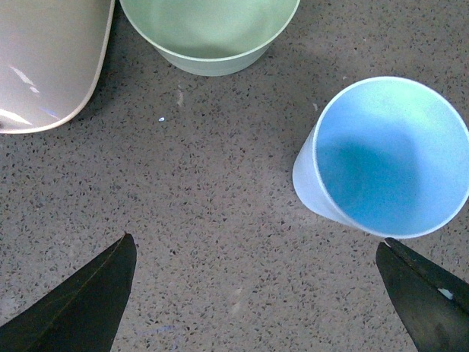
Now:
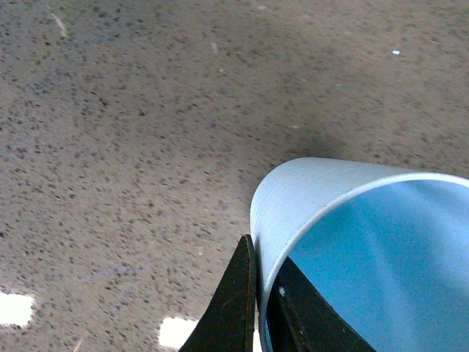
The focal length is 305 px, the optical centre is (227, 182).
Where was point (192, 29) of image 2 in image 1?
[299, 96]
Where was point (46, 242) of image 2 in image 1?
[207, 257]
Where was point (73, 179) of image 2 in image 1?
[224, 207]
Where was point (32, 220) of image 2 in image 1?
[196, 241]
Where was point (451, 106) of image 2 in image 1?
out of view
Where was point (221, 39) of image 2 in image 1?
[320, 101]
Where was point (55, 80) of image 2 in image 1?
[208, 138]
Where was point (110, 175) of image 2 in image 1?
[251, 202]
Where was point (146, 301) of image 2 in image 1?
[285, 301]
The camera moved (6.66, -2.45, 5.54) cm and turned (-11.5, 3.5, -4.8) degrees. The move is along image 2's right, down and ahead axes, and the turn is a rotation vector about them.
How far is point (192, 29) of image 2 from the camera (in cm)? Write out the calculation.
Same point in image 1: (299, 96)
Lens distortion: small
Corrected for the turn = (299, 96) rotated by (11.5, -3.5, 4.8) degrees = (294, 33)
Disparity in x = 294 - 192 = 102 px
Pixels from centre = 294 - 227 = 67 px
Depth = (focal length × move right - pixels from centre × move ahead) / disparity = (305 × 6.66 - 67 × 5.54) / 102 = (2031.3 - 371.18) / 102 = 1660.12 / 102 = 16.3 cm
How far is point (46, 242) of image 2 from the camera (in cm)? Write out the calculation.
Same point in image 1: (207, 257)
Lens distortion: small
Corrected for the turn = (207, 257) rotated by (11.5, -3.5, 4.8) degrees = (185, 192)
Disparity in x = 185 - 46 = 139 px
Pixels from centre = 185 - 227 = -42 px
Depth = (focal length × move right - pixels from centre × move ahead) / disparity = (305 × 6.66 - (-42) × 5.54) / 139 = (2031.3 - (-232.68)) / 139 = 2263.98 / 139 = 16.3 cm
